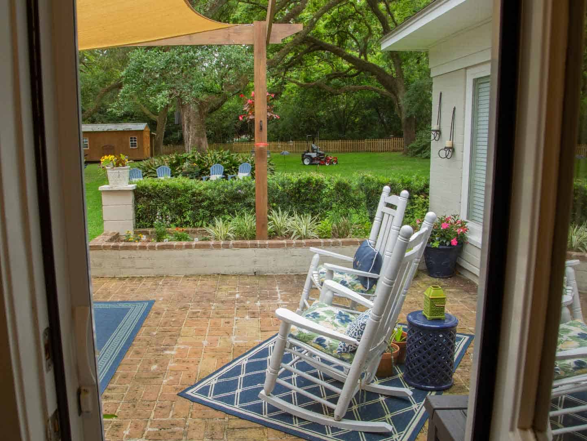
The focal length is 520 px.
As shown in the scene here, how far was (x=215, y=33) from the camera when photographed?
19.2 ft

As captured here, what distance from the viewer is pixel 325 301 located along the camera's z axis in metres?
3.69

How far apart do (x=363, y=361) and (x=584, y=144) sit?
2.08 meters

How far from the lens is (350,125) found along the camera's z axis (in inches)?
945

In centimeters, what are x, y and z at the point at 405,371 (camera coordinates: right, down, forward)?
(72, 97, 339)

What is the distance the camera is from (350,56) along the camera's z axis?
1865 centimetres

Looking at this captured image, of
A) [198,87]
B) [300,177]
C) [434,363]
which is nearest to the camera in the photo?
[434,363]

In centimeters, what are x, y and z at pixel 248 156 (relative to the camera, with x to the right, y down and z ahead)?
(-129, -184, 1483)

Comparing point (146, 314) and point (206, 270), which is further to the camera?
point (206, 270)

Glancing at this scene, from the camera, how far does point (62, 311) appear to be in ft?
3.09

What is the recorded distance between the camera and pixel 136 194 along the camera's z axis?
22.1 ft

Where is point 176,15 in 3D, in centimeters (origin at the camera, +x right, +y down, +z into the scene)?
(-98, -172, 428)

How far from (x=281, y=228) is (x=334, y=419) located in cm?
364

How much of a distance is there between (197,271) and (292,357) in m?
2.39

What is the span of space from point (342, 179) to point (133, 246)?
2.90 metres

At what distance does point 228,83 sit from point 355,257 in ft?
29.4

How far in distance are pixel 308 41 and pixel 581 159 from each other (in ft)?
57.3

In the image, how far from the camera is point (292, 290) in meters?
5.32

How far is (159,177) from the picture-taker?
33.7 feet

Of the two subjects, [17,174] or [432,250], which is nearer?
[17,174]

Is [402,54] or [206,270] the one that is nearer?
[206,270]

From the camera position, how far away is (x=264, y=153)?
5.96 m

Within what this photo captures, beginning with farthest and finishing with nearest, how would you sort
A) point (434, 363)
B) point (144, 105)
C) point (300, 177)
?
1. point (144, 105)
2. point (300, 177)
3. point (434, 363)
